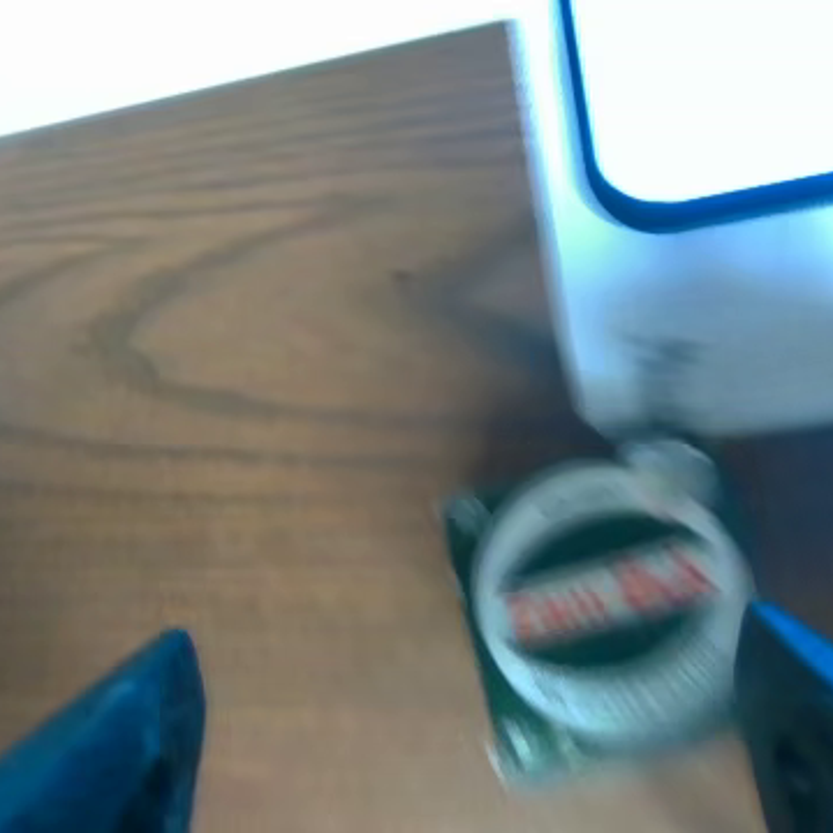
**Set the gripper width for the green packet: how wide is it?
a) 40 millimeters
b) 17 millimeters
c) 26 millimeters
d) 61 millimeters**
d

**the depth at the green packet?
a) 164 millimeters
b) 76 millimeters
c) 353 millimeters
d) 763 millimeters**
a

